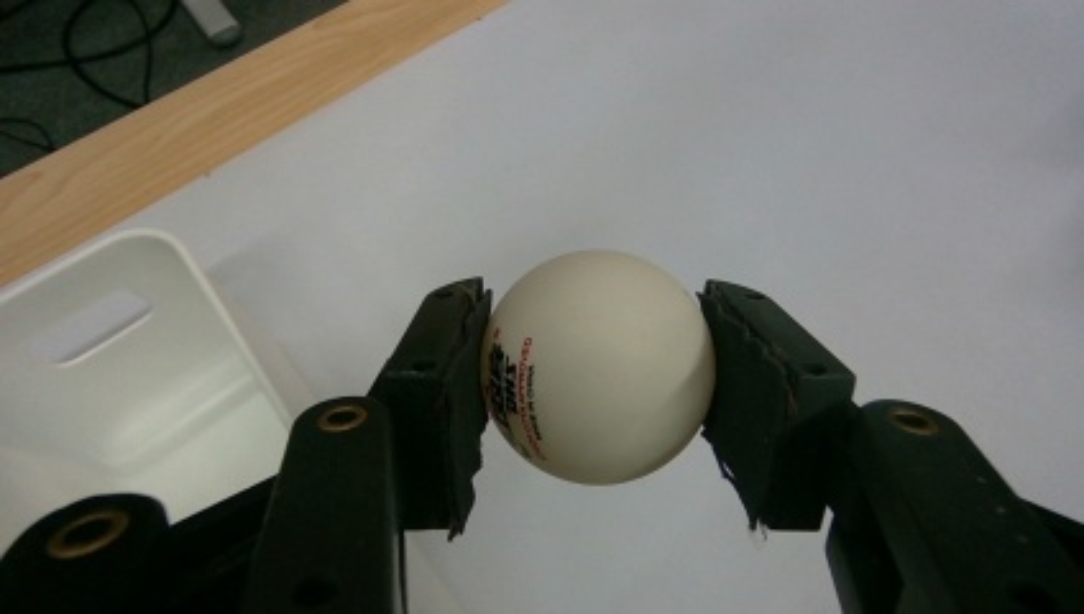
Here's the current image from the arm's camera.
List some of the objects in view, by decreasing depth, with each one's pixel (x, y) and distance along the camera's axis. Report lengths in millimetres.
- black cable: [75, 65]; 1240 mm
- white plastic bin: [121, 367]; 234 mm

